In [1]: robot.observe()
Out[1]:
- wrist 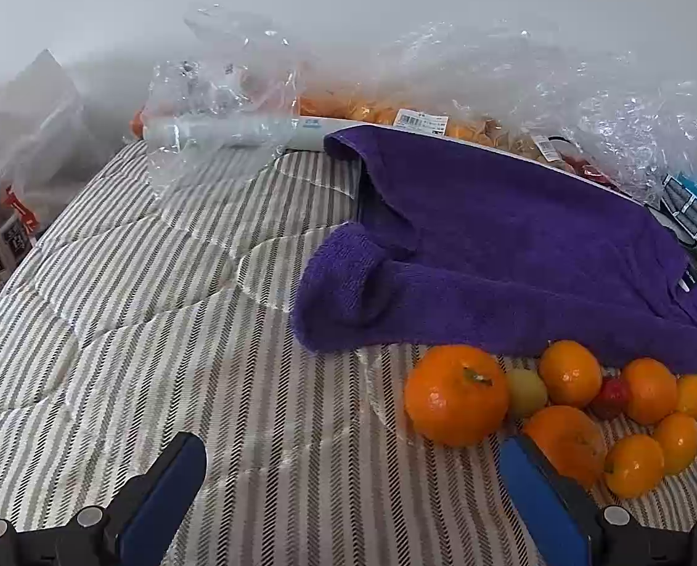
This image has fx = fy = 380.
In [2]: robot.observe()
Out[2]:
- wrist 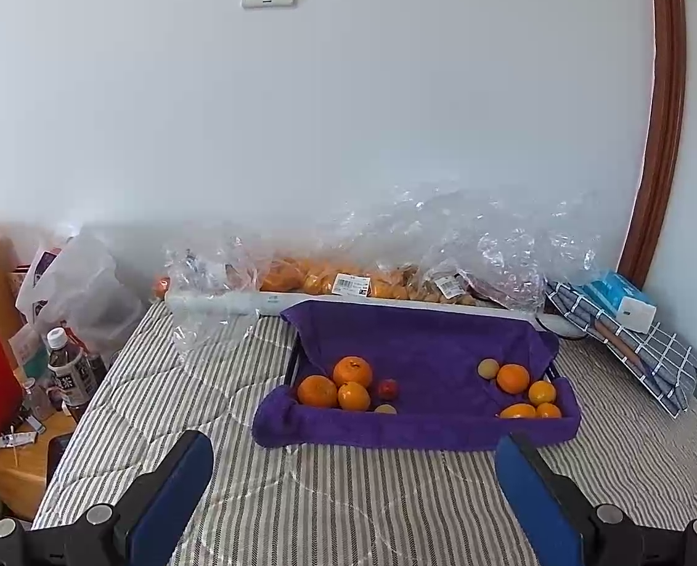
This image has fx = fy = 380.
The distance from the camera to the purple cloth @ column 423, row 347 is 49.4 cm.
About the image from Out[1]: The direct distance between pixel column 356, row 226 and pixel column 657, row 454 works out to 18.7 cm.
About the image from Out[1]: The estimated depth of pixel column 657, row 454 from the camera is 12.0 cm.
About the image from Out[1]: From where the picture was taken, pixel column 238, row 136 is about 29.0 cm away.
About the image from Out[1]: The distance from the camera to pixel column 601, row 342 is 17.9 cm.
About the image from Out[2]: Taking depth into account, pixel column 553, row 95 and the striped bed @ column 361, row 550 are 75.6 cm apart.
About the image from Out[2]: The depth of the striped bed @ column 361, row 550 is 24.5 cm.
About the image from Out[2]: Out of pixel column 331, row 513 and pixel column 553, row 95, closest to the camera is pixel column 331, row 513.
